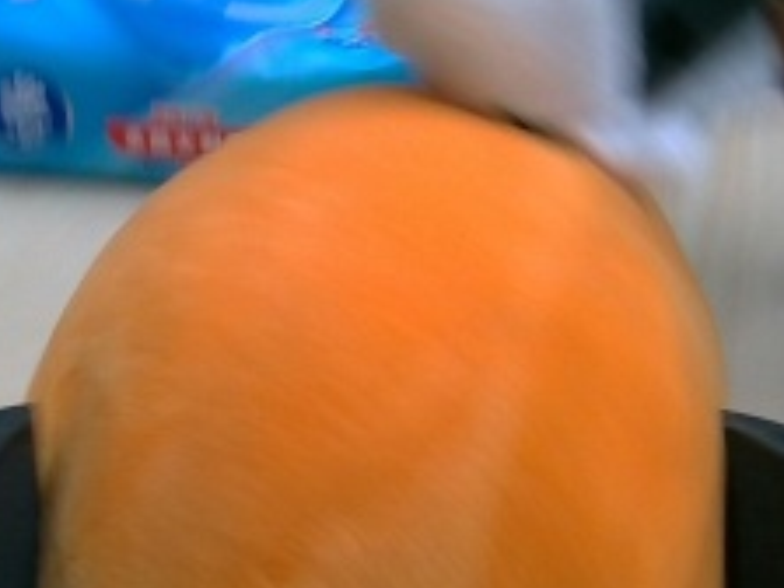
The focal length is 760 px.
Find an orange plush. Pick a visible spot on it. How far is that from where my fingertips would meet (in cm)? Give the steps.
Where the fingertips would meet: at (331, 359), depth: about 10.8 cm
Orange plush: at (376, 400), depth: about 7.2 cm
Ahead = object depth - fingertip depth = 7.2 - 10.8 = -3.6 cm
Right of the fingertips: about 0.3 cm
Down from the fingertips: about 0.5 cm
Straight-line distance = sqrt(ahead^2 + right^2 + down^2) = sqrt((-3.6)^2 + 0.3^2 + 0.5^2) = 3.6 cm
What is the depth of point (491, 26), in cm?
9.2
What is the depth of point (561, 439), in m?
0.07
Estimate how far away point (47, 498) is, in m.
0.09
